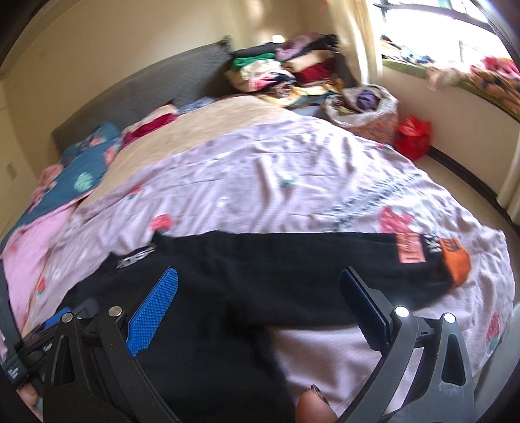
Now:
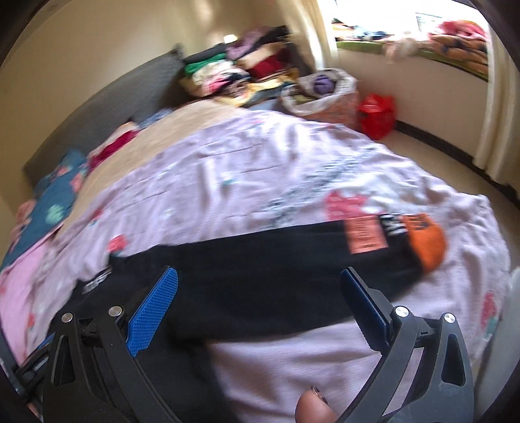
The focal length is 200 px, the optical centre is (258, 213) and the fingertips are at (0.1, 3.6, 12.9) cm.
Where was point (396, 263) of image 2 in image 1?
[432, 276]
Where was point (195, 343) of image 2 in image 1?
[256, 329]
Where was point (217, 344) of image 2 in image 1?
[281, 331]
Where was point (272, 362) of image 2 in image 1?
[336, 348]
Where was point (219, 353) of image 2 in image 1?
[283, 340]
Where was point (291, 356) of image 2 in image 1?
[352, 343]
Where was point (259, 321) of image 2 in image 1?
[323, 312]
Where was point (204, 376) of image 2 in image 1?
[265, 362]
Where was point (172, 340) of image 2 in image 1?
[229, 325]
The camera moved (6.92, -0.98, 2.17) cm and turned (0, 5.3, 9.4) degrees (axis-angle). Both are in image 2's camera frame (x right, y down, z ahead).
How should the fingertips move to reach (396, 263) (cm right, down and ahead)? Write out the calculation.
Same point in image 1: (432, 276)
Lens distortion: too large to triangulate
Estimated depth ≈ 17.7 cm
Right of the camera ≈ 15.3 cm
Down from the camera ≈ 5.6 cm
Offset = (right, down, depth) - fingertips = (15.3, 5.6, 17.7) - (0.1, 3.6, 12.9) = (15.2, 2.0, 4.8) cm
Is that point where the fingertips would close? no
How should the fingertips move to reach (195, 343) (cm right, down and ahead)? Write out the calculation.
Same point in image 1: (256, 329)
Lens distortion: too large to triangulate
Estimated depth ≈ 16.9 cm
Right of the camera ≈ -6.6 cm
Down from the camera ≈ 13.6 cm
Offset = (right, down, depth) - fingertips = (-6.6, 13.6, 16.9) - (0.1, 3.6, 12.9) = (-6.7, 10.0, 4.0) cm
Is that point where the fingertips would close? no
